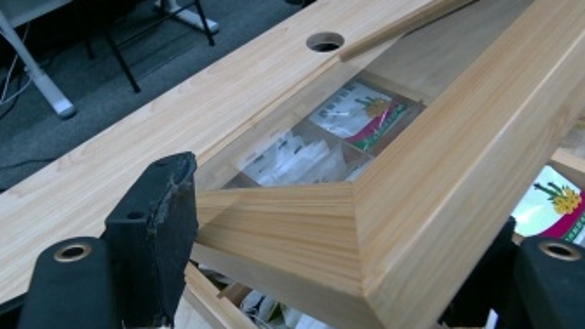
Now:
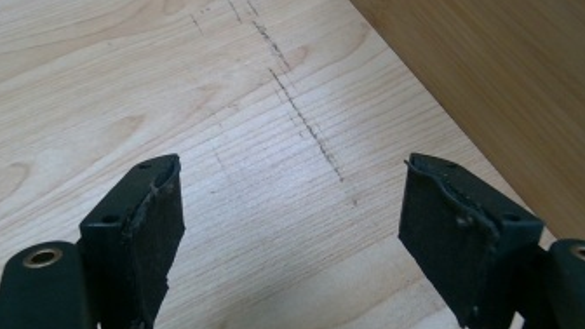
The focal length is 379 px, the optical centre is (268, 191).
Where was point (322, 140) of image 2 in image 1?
out of view
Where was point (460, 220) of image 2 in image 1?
on the gripper
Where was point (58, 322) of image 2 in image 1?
on the gripper
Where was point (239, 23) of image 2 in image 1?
out of view
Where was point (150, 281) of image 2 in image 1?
on the gripper
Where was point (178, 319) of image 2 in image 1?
out of view
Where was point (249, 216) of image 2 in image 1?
out of view
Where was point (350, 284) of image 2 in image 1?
out of view
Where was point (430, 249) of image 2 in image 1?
on the gripper
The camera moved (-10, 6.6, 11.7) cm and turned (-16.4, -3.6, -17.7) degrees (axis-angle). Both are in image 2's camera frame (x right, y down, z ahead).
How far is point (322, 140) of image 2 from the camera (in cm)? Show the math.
Match in image 1: out of view, so can't triangulate
Depth ≈ 15.9 cm
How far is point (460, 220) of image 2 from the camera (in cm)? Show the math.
Match in image 1: it moves with the camera, so can't triangulate
Depth ≈ 8.1 cm
